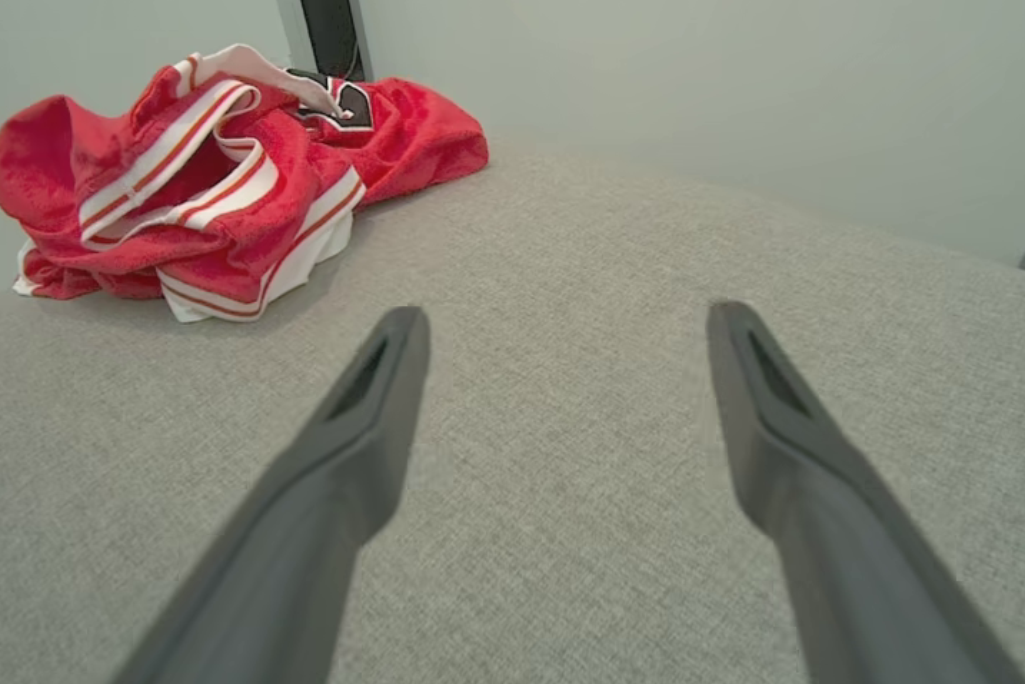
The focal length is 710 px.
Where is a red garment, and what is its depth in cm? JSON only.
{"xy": [249, 138], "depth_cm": 38.7}
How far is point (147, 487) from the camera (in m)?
0.268
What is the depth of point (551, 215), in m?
0.424
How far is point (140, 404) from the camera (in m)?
0.309
